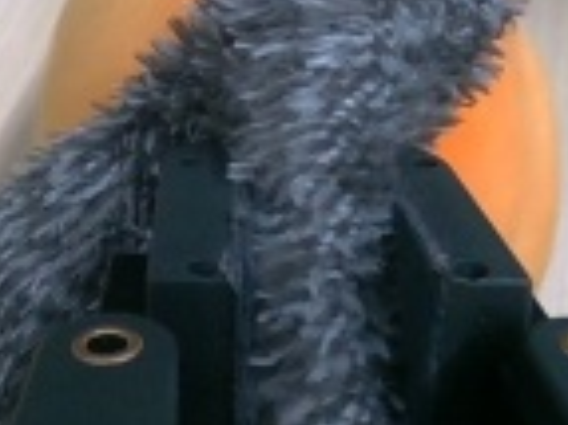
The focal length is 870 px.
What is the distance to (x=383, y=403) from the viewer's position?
8.3 centimetres

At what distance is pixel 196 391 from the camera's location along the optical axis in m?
0.08

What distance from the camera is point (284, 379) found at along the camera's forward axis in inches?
3.23

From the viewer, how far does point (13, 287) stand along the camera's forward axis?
0.10 meters

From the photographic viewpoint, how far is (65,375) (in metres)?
0.07

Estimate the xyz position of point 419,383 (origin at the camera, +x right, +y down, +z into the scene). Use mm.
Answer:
(12, 15, 81)

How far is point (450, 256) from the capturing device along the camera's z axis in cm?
8.1

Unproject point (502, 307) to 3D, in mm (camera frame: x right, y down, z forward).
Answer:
(19, 8, 78)

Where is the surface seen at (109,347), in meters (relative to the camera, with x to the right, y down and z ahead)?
(-0.015, 0.011, 0.073)

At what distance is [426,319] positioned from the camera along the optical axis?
0.264ft

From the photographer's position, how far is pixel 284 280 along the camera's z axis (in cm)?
8.7

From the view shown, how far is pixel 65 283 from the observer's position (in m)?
0.10
